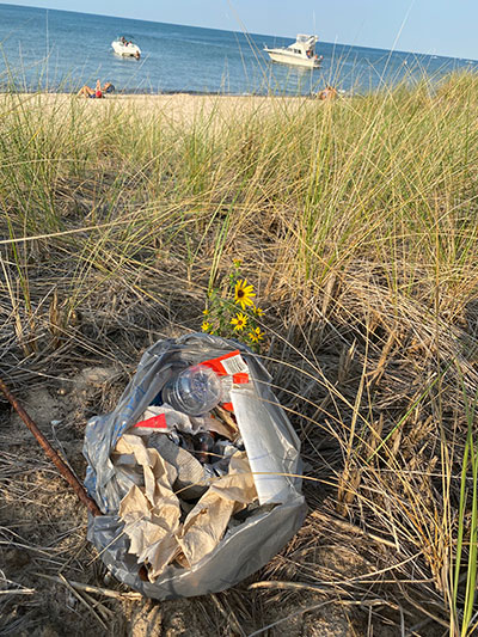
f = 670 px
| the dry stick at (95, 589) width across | 0.009 metres. |
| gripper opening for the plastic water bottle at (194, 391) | 0.067 metres. |
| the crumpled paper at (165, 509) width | 0.156 metres. |
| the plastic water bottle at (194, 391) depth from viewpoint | 0.912 metres. |
